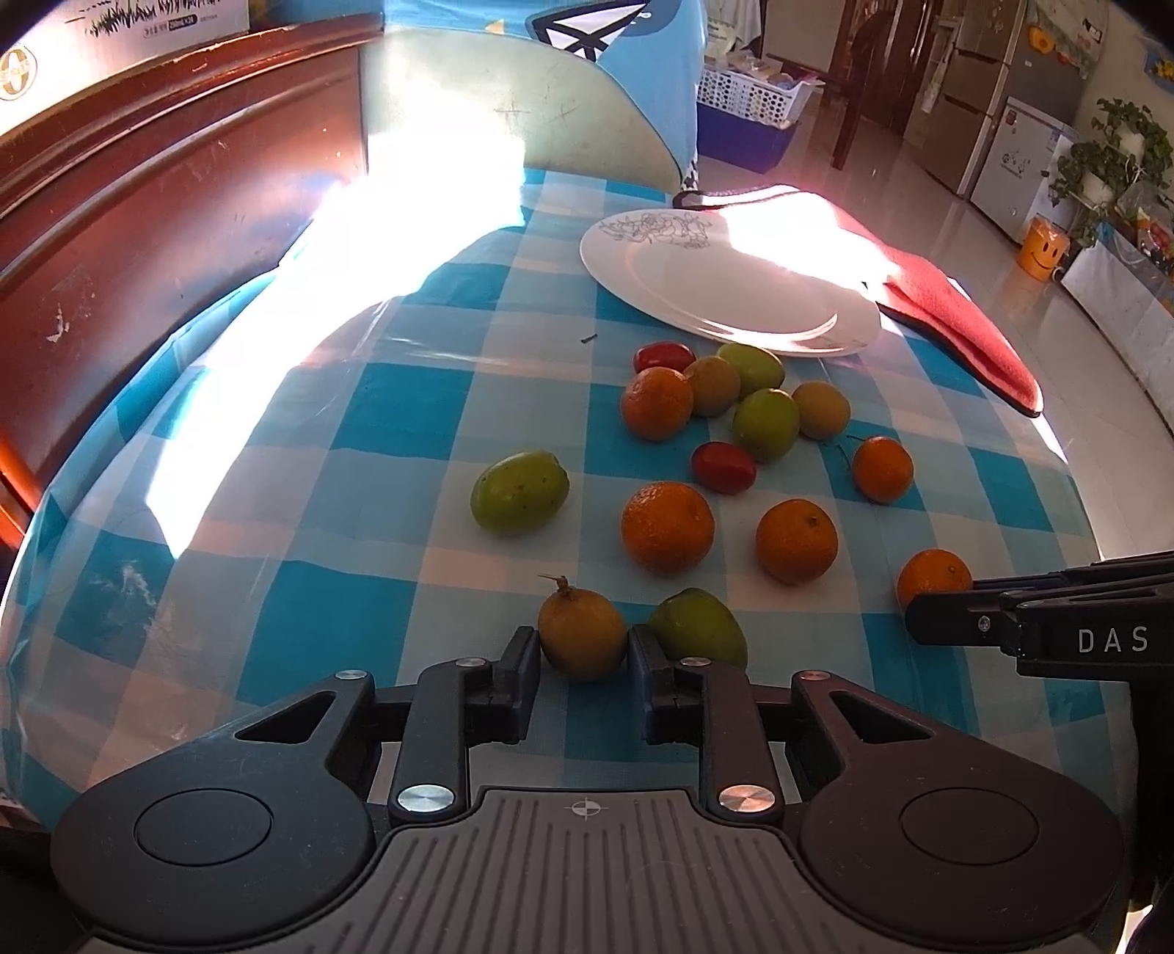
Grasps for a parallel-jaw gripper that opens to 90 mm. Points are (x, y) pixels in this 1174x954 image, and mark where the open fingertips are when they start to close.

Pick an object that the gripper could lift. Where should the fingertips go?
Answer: [[811, 477], [933, 497]]

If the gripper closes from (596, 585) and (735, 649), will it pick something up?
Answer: No

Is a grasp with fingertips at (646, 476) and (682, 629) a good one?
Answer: Yes

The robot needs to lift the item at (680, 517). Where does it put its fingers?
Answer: [[593, 520], [730, 572]]

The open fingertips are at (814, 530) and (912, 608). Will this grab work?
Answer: No

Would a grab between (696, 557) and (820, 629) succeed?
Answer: No

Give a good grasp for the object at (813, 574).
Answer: [[731, 516], [840, 596]]

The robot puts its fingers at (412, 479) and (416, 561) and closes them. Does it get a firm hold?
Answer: No

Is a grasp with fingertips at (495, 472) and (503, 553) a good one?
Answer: Yes

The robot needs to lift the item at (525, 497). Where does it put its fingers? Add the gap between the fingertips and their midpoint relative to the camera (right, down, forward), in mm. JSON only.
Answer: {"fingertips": [[491, 458], [544, 568]], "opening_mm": 56, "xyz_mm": [-28, 1, 208]}

